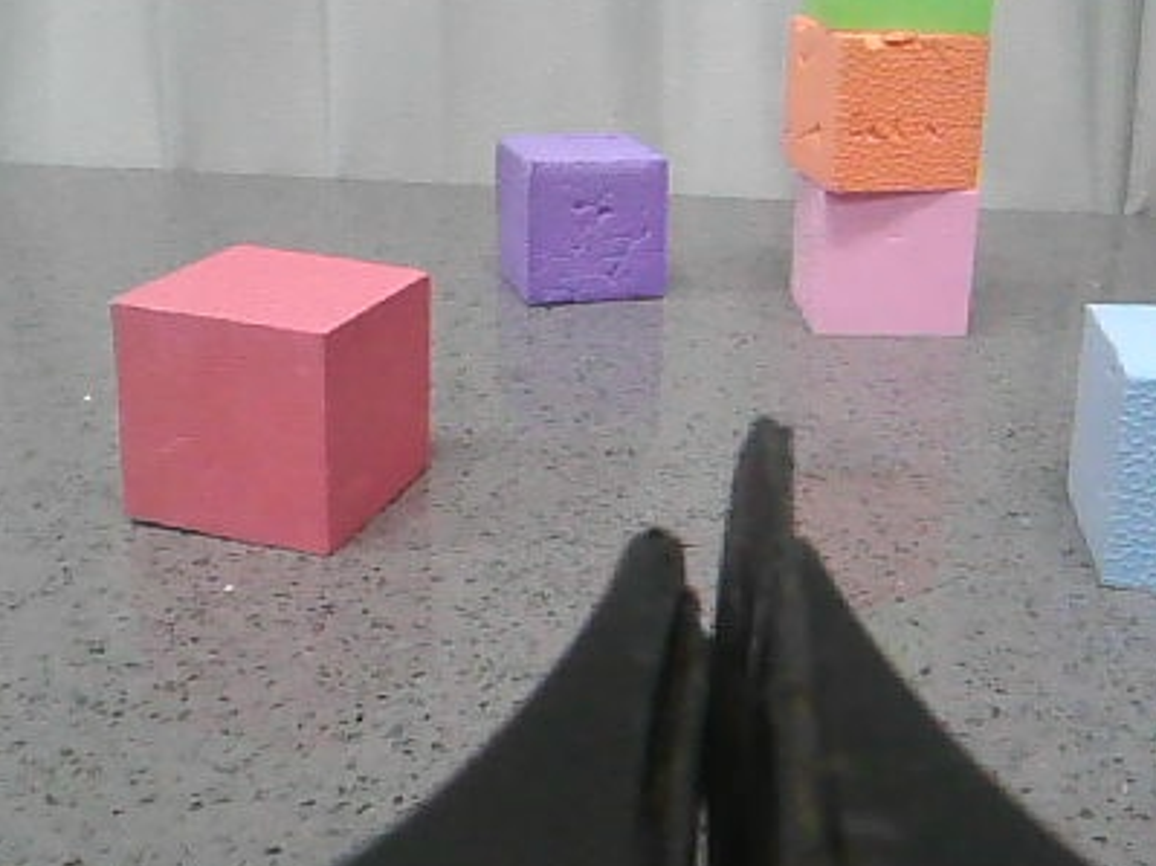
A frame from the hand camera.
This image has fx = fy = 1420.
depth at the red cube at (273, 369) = 35.4 centimetres.
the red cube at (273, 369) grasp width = 8.0 centimetres.
